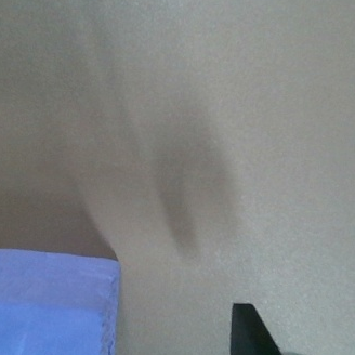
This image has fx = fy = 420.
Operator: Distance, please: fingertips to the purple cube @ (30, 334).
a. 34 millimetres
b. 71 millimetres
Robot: a
